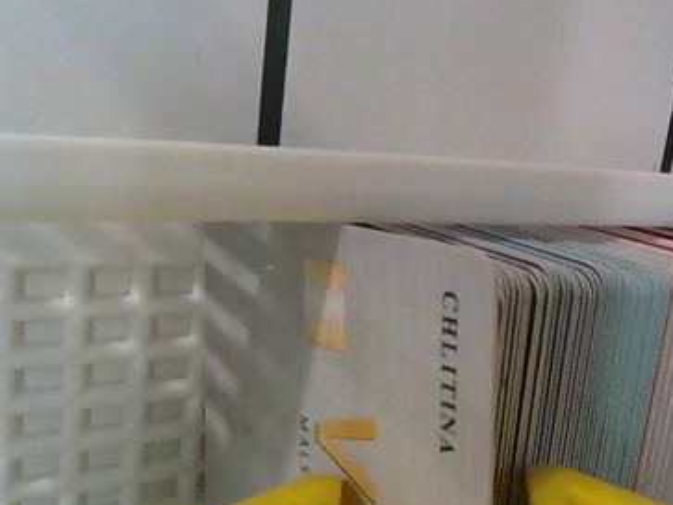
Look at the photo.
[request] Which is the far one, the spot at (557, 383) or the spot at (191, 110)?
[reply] Comparing the spot at (191, 110) and the spot at (557, 383), the more distant object is the spot at (191, 110).
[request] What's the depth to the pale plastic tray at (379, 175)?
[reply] Measured from the camera, the pale plastic tray at (379, 175) is 8.6 centimeters away.
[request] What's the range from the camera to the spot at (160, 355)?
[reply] In this image, the depth of the spot at (160, 355) is roughly 12.1 centimeters.
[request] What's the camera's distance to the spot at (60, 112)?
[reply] The spot at (60, 112) is at a depth of 10.8 centimeters.
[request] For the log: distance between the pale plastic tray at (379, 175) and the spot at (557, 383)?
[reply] The Euclidean distance from the pale plastic tray at (379, 175) to the spot at (557, 383) measures 3.3 centimeters.
